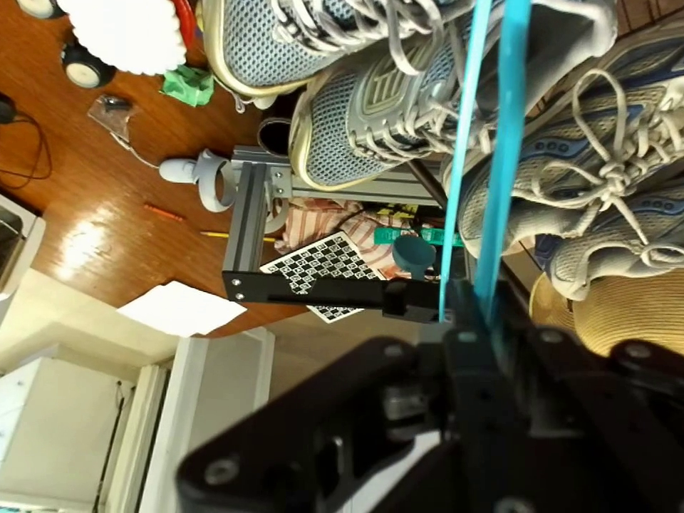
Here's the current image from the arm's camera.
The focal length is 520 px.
Question: How far back from the lens is the spot at pixel column 532, row 386 in inches?
Answer: 4 inches

Question: How far back from the lens is the spot at pixel column 154, row 104 in inches?
Answer: 33 inches

Question: How far back from the lens is the spot at pixel column 401, row 255 in inches?
Answer: 31 inches

Question: How far back from the lens is the spot at pixel column 406, row 420 in inches?
Answer: 5 inches

